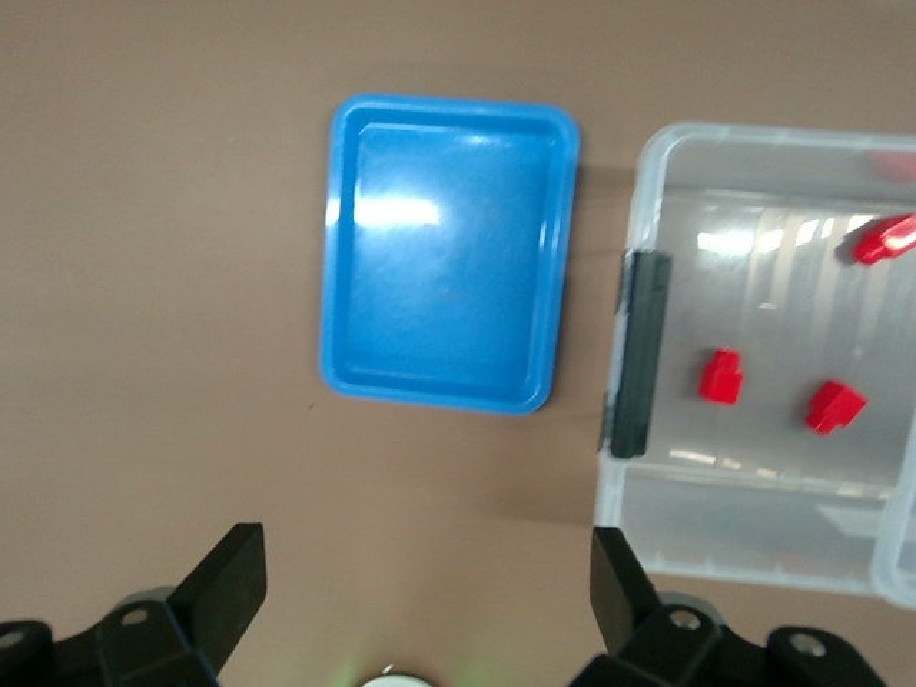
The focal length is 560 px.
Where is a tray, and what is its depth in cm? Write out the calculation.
Pixel: (451, 272)
Endpoints: (436, 405), (458, 101)
Apparent size = √((458 - 436)² + (405 - 101)²) = 305 px
True size ≈ 32.8 cm
Distance from the camera = focal length × true size / apparent size = 560 × 32.8 / 305 = 60.2 cm
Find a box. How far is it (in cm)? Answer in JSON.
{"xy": [673, 487], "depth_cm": 64.1}
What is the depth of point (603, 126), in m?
0.595
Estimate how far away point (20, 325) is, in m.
0.687
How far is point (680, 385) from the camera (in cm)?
63.1
